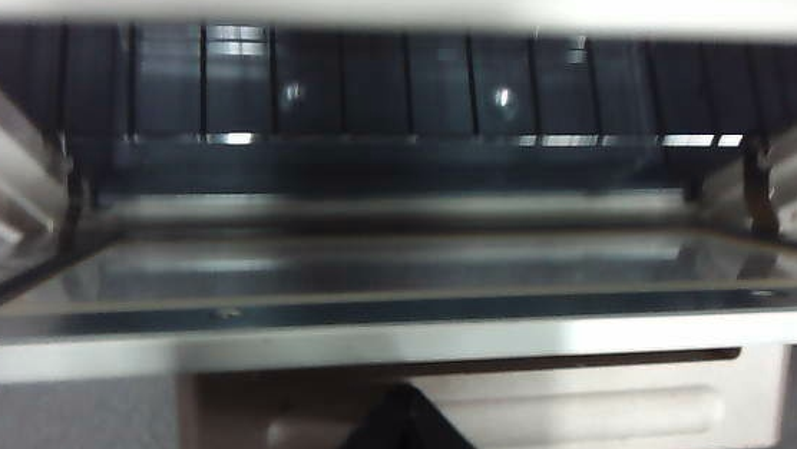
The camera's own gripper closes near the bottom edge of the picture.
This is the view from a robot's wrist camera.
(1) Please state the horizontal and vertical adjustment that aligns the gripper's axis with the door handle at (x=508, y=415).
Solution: 0.030 m to the right, 0.034 m down.
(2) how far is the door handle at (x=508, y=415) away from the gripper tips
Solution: Approximately 0.075 m.
